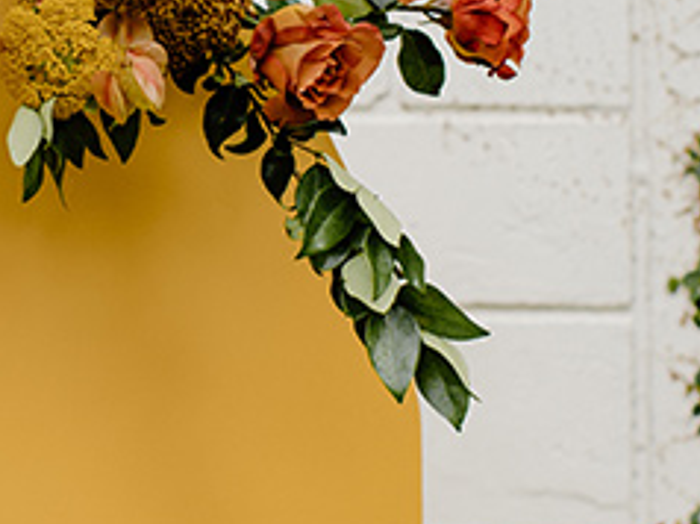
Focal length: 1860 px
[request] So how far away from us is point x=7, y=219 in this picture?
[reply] about 4.2 feet
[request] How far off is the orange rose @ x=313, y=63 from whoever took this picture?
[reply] about 3.8 feet
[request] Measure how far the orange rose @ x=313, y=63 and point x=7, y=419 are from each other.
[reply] about 1.1 feet
